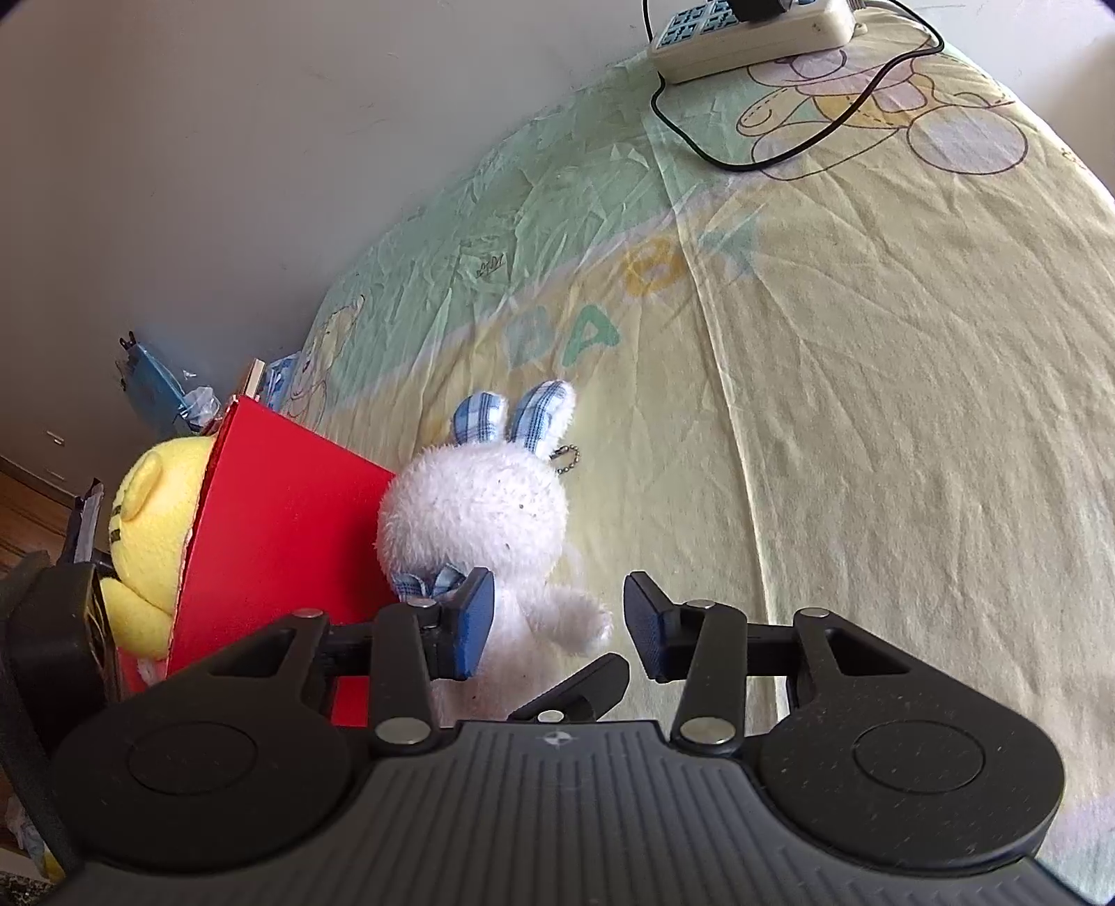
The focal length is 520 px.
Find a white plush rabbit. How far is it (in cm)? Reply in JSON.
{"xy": [481, 501], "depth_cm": 18.1}
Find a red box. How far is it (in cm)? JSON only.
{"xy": [288, 511], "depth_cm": 23.0}
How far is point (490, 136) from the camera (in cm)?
50.8
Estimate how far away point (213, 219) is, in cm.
57.8
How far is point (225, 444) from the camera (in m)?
0.209
